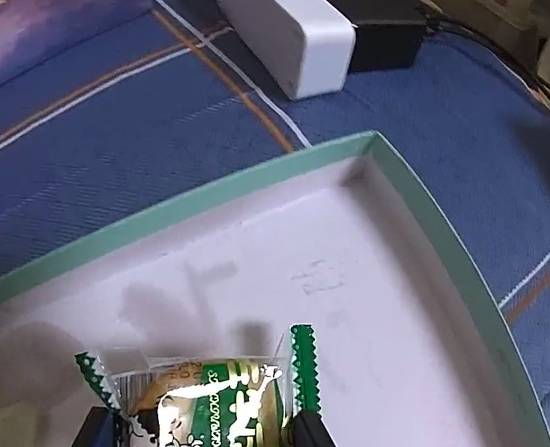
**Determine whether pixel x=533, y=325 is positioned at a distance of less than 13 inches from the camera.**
Yes

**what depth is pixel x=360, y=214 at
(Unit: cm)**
Approximately 18.5 centimeters

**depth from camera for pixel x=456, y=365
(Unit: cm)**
Approximately 15.4 centimeters

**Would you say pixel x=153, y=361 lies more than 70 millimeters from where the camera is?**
Yes

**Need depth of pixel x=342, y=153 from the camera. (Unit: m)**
Approximately 0.174 meters

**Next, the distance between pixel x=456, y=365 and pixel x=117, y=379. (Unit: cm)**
Approximately 13.3 centimeters

